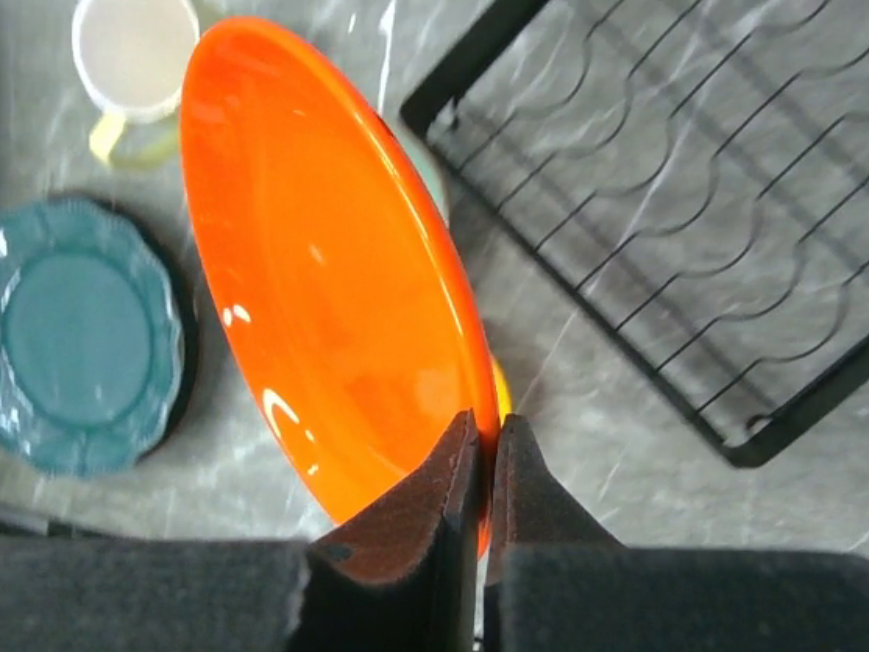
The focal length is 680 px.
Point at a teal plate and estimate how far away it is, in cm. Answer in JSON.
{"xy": [66, 331], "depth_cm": 50.6}
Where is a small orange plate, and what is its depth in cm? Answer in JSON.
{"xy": [337, 279], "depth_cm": 19.9}
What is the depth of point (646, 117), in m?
0.408
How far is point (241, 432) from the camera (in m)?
0.515
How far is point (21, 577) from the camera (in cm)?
3.2
